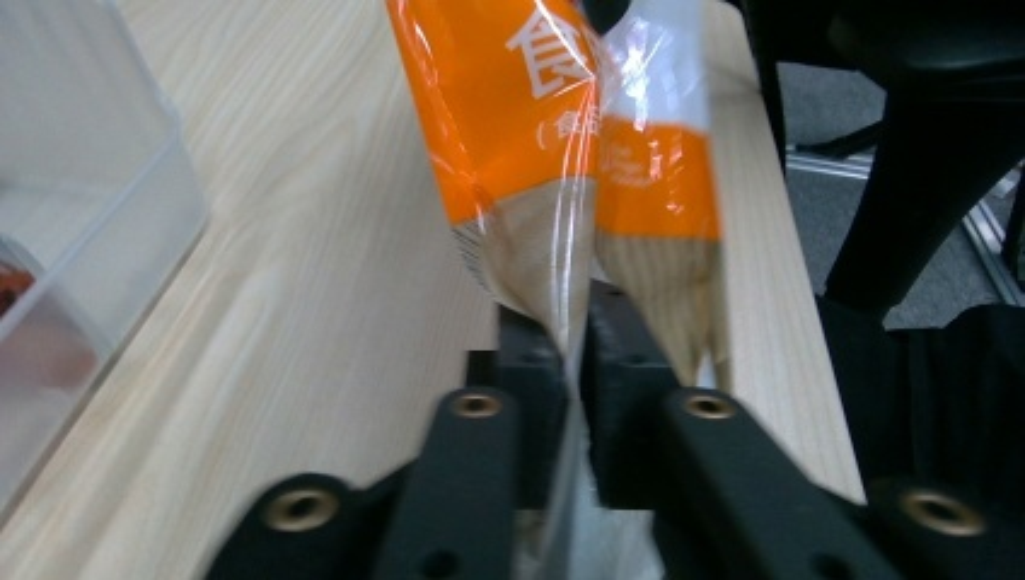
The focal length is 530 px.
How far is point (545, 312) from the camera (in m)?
0.094
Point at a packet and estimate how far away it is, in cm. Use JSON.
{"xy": [496, 54], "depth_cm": 10.8}
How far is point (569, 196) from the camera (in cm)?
9.9
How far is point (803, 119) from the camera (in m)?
1.379
